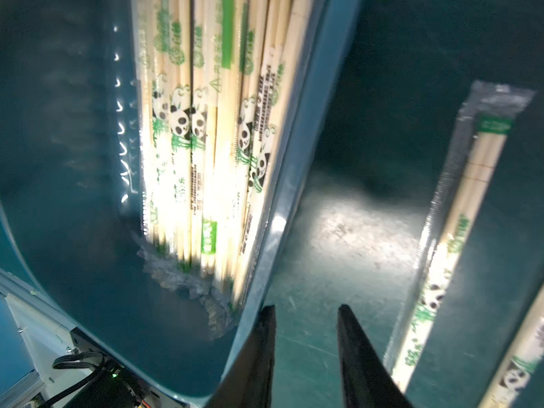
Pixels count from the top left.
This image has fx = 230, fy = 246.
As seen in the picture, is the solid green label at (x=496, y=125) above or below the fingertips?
above
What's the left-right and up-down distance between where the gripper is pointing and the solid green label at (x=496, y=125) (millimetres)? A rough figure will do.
80 to the right, then 70 up
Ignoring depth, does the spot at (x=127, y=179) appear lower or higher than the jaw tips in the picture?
higher
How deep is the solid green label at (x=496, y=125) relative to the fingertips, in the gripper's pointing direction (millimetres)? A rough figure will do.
35
